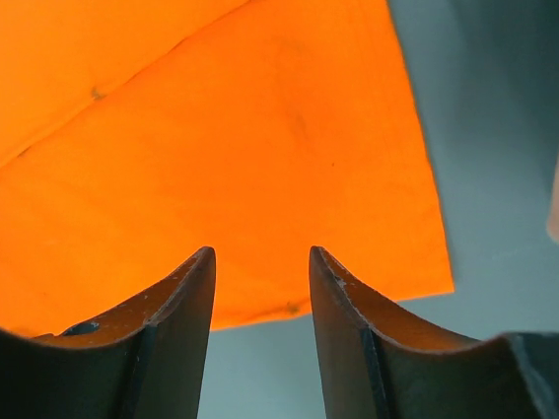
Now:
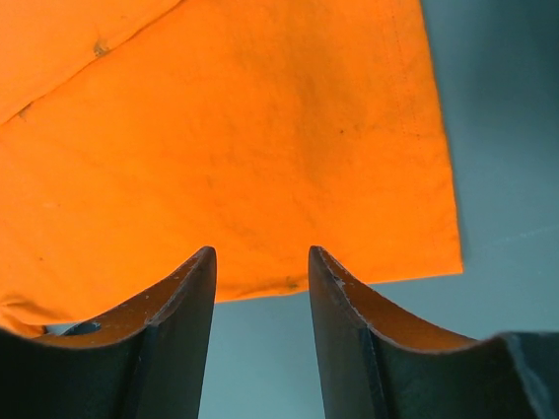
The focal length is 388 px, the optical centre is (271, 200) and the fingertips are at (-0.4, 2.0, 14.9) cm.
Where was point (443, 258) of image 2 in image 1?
[434, 278]
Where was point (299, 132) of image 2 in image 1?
[292, 166]
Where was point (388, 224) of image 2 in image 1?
[382, 248]
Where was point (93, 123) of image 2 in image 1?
[92, 163]
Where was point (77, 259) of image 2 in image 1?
[81, 293]
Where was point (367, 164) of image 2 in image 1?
[358, 193]
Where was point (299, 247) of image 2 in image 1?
[298, 274]
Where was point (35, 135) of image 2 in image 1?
[36, 176]
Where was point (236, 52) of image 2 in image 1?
[228, 93]
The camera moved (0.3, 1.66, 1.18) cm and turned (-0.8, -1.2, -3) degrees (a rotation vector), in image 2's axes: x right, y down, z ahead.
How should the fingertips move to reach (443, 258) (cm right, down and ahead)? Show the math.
Match in image 1: (434, 278)
Lens distortion: small
Corrected for the turn = (434, 278) rotated by (0.8, 1.2, 3) degrees = (439, 282)
Parallax in y = 282 − 258 = 24 px
Pixels from centre = 282 − 200 = 82 px
Depth = (focal length × move down − pixels from centre × move ahead) / parallax = (388 × 1.66 − 82 × 1.18) / 24 = (644.08 − 96.76) / 24 = 547.32 / 24 = 22.8 cm
Right of the camera = (x − centre x) × depth / focal length = (443 − 271) × 22.8 / 388 = 10.1 cm
Down from the camera = (y − centre y) × depth / focal length = (258 − 200) × 22.8 / 388 = 3.4 cm
From the fingertips = (right, down, depth) − fingertips = (10.1, 3.4, 22.8) − (-0.4, 2.0, 14.9) = (10.5, 1.4, 7.9) cm
Would closing now pinch that exact spot? no
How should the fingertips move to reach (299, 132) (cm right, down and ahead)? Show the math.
Match in image 1: (292, 166)
Lens distortion: small
Corrected for the turn = (292, 166) rotated by (0.8, 1.2, 3) degrees = (302, 162)
Parallax in y = 162 − 132 = 30 px
Pixels from centre = 162 − 200 = -38 px
Depth = (focal length × move down − pixels from centre × move ahead) / parallax = (388 × 1.66 − (-38) × 1.18) / 30 = (644.08 − (-44.84)) / 30 = 688.92 / 30 = 23.0 cm
Right of the camera = (x − centre x) × depth / focal length = (299 − 271) × 23.0 / 388 = 1.7 cm
Down from the camera = (y − centre y) × depth / focal length = (132 − 200) × 23.0 / 388 = -4.0 cm
From the fingertips = (right, down, depth) − fingertips = (1.7, -4.0, 23.0) − (-0.4, 2.0, 14.9) = (2.1, -6.0, 8.1) cm
Would closing now pinch that exact spot? no
